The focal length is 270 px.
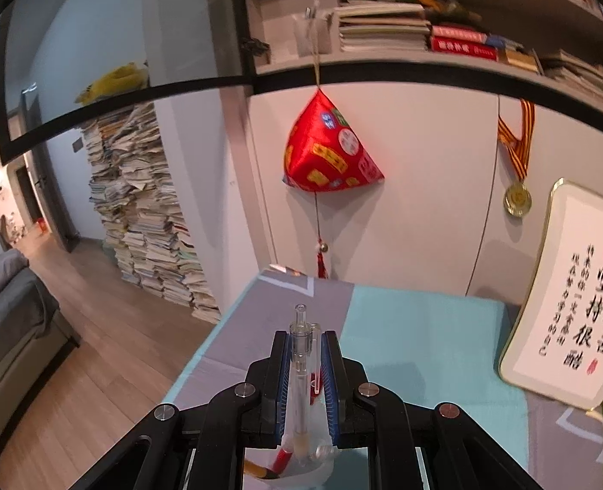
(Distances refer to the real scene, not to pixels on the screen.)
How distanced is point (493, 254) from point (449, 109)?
328 mm

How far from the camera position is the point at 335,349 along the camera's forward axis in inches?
3.92

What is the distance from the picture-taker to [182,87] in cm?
36.1

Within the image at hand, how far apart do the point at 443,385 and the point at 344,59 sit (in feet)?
1.861

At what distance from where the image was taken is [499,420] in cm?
17.9

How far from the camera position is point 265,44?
506mm

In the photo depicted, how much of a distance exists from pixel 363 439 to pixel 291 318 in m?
0.313

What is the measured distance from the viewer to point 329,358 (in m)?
0.095

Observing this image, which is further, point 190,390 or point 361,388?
point 190,390

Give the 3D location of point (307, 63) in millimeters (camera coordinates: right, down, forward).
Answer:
(10, -379, 458)

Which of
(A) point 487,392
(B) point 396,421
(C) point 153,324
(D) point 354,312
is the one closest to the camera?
(B) point 396,421

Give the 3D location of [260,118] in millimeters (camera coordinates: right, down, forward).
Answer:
(-91, -287, 545)

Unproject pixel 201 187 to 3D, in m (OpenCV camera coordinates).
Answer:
(-0.256, -0.152, 0.637)

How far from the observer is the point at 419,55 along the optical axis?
1.211 feet

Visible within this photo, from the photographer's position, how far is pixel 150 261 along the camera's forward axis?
3.650 feet

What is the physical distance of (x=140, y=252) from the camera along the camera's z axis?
116.0 centimetres

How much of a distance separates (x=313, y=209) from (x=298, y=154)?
0.765 feet

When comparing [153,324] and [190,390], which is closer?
[190,390]

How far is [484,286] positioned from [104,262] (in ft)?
7.954

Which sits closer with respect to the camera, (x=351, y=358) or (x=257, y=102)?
(x=351, y=358)

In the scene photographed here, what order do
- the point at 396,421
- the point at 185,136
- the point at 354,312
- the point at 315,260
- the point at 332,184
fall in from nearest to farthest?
the point at 396,421 < the point at 354,312 < the point at 332,184 < the point at 185,136 < the point at 315,260

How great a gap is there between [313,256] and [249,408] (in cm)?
63.1

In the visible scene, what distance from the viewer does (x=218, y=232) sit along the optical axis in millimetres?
698
